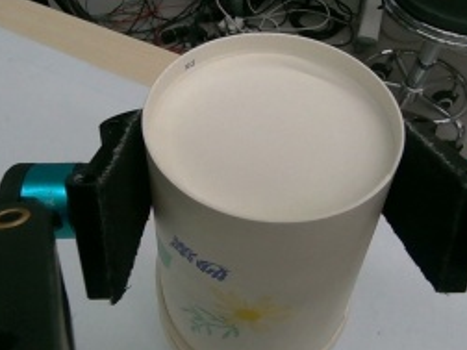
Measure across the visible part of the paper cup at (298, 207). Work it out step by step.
Real size ≈ 5.0 cm
Opposite edges: (154, 207), (380, 207)
Size in pixels = 380 − 154 = 226 px
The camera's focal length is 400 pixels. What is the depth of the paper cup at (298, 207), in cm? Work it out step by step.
Depth = focal length × real size / size in pixels = 400 × 5.0 / 226 = 8.8 cm
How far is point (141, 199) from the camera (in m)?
0.10
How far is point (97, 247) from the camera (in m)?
0.08
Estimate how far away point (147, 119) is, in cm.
9.1
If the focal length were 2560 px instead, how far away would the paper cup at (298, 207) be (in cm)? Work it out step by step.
Depth = focal length × real size / size in pixels = 2560 × 5.0 / 226 = 56.6 cm
